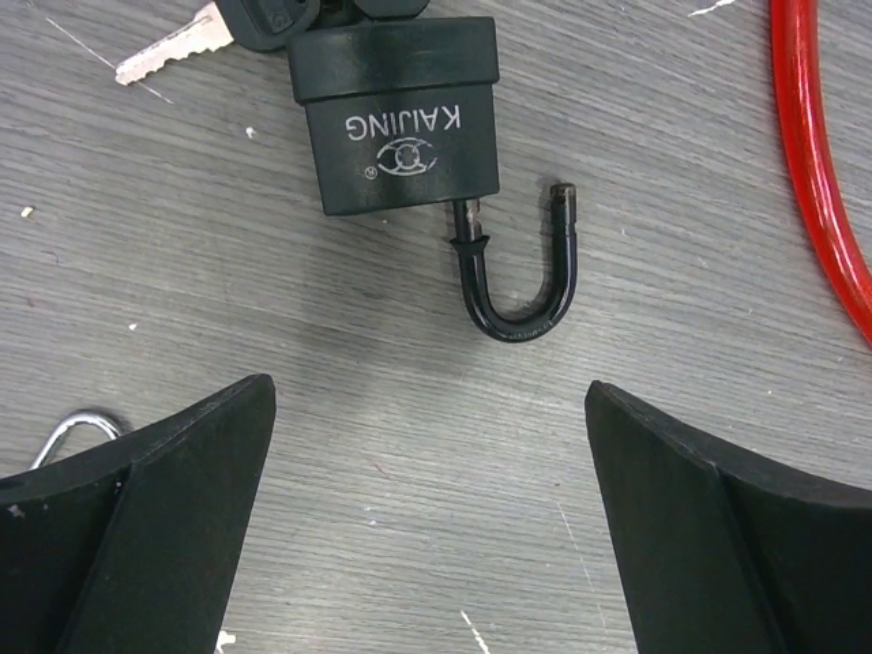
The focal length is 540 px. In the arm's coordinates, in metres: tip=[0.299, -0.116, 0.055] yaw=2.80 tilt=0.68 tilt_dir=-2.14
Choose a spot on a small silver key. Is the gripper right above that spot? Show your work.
Small silver key: at (207, 33)
Going straight down, the gripper lands at: (409, 352)
Offset right in the picture ≈ -0.058 m
Offset up in the picture ≈ 0.098 m
Picture right, in the arm's axes = (cos(yaw), sin(yaw)) = (cos(2.80), sin(2.80)) = (-0.942, 0.335)
Picture up, in the arm's axes = (-sin(yaw), cos(yaw)) = (-0.335, -0.942)
Move = offset right × picture right + offset up × picture up = -0.058 × (-0.942, 0.335) + 0.098 × (-0.335, -0.942) = (0.022, -0.112) m
New position = tip + move = (0.299, -0.116) + (0.022, -0.112) = (0.321, -0.228) m
Distance to move = √(0.022² + (-0.112)²) = 0.114 m
Lined up (within 0.02 m)? 0.114 ≥ 0.02, so no
